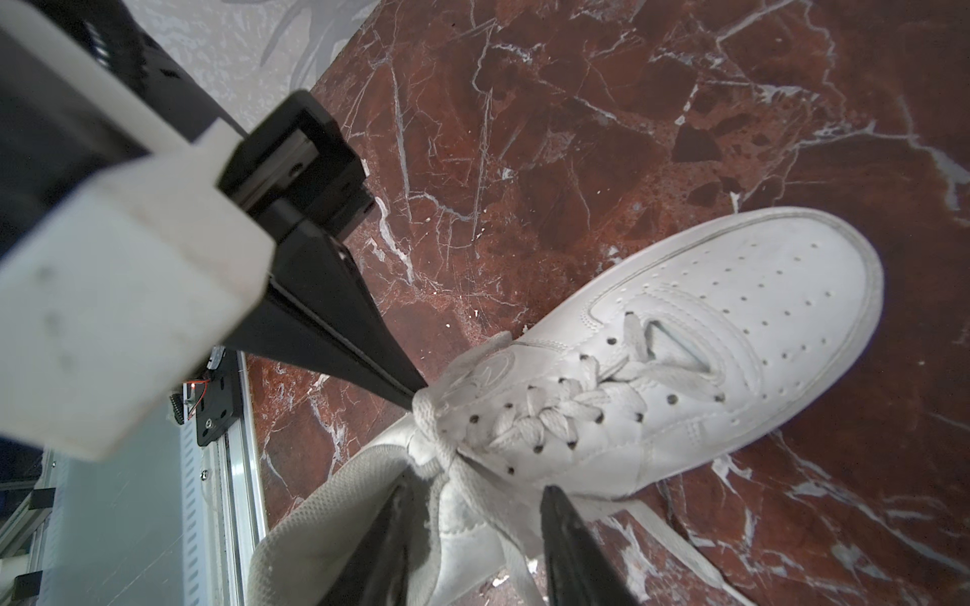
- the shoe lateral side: Right
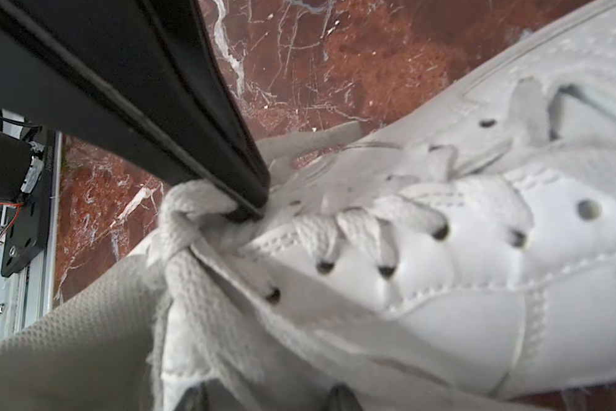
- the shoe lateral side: Right
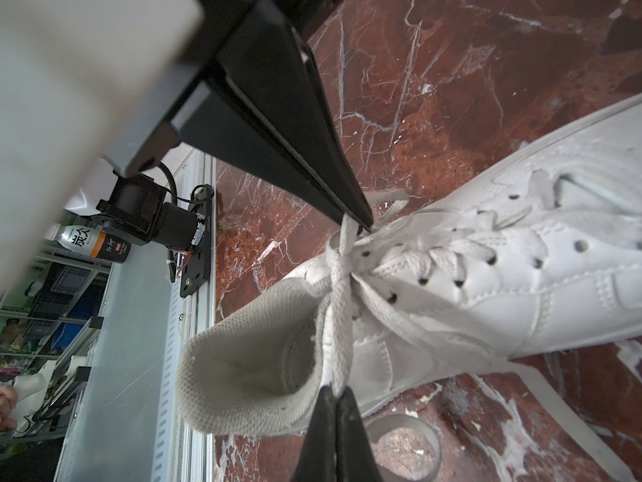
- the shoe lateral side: Right
